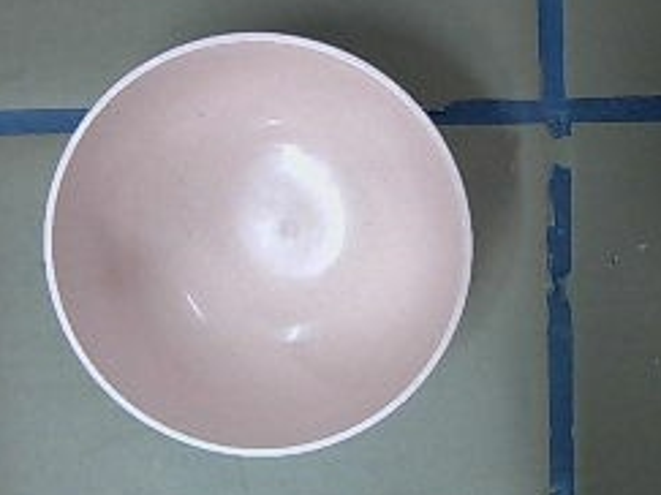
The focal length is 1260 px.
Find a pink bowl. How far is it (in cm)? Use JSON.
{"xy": [262, 218], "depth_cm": 50.0}
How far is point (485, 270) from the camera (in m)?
0.51
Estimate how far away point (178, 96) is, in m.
0.46
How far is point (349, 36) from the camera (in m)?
0.50
